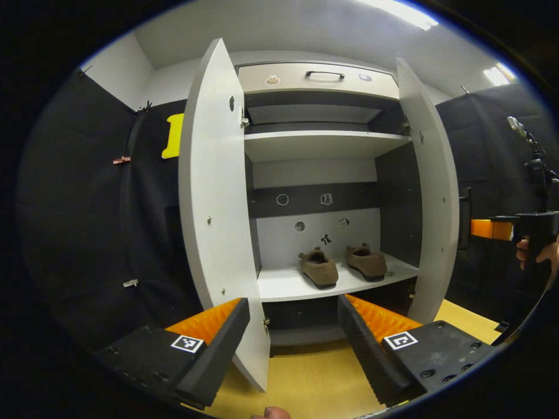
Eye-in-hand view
closer to camera (the shoe cabinet at pixel column 320, row 144 vs the spot at pixel column 166, row 316):
the shoe cabinet at pixel column 320, row 144
depth of the handle at pixel column 324, row 75:
40.4 cm
deeper of the spot at pixel column 357, row 98 and the spot at pixel column 244, row 311:
the spot at pixel column 357, row 98
further back: the spot at pixel column 301, row 78 or the spot at pixel column 435, row 159:
the spot at pixel column 301, row 78
range to the spot at pixel column 303, row 288:
45.0 cm
measured depth of the spot at pixel column 359, row 224:
69.8 cm
